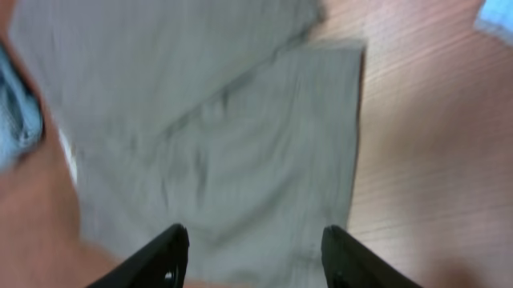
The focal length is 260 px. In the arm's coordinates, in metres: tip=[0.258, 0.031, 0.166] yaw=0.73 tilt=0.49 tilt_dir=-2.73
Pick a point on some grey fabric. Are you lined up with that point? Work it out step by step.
Grey fabric: at (230, 165)
Where the gripper would land: (339, 134)
Error right in the image ≈ -0.124 m
Error up in the image ≈ -0.055 m
Image right, in the arm's axes = (cos(yaw), sin(yaw)) = (cos(0.73), sin(0.73)) = (0.745, 0.667)
Image up, in the arm's axes = (-sin(yaw), cos(yaw)) = (-0.667, 0.745)
Move = error right · image right + error up · image up = -0.124 · (0.745, 0.667) + (-0.055) · (-0.667, 0.745) = (-0.056, -0.124) m
Goal = tip + move = (0.258, 0.031) + (-0.056, -0.124) = (0.202, -0.093) m
Length of the move = √((-0.056)² + (-0.124)²) = 0.136 m
Lined up (within 0.02 m)? 0.136 ≥ 0.02, so no
